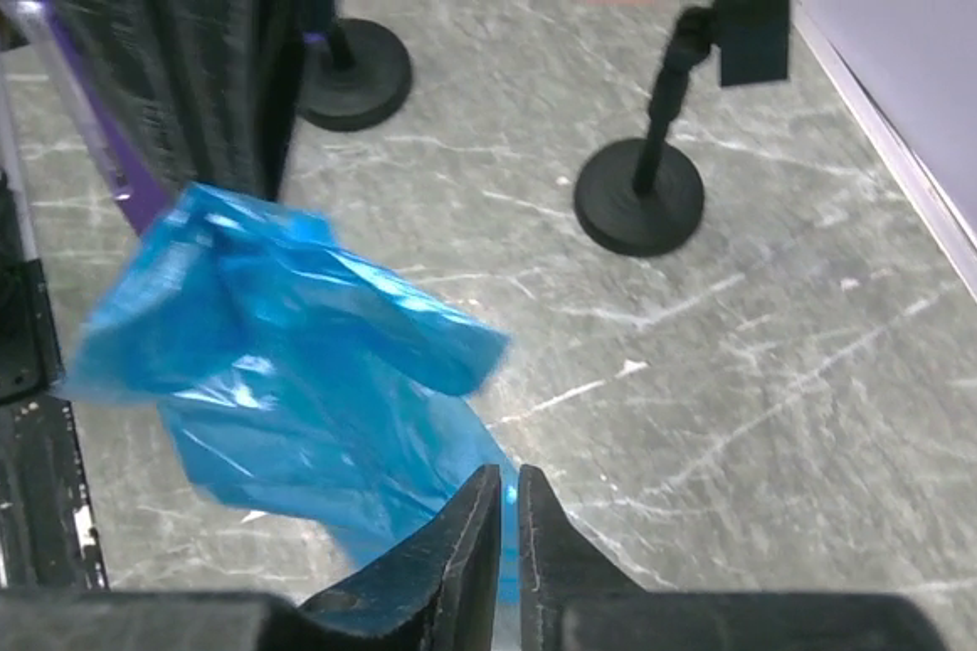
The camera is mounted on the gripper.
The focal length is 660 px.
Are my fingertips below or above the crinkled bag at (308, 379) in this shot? below
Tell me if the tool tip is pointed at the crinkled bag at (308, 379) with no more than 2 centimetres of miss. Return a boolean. false
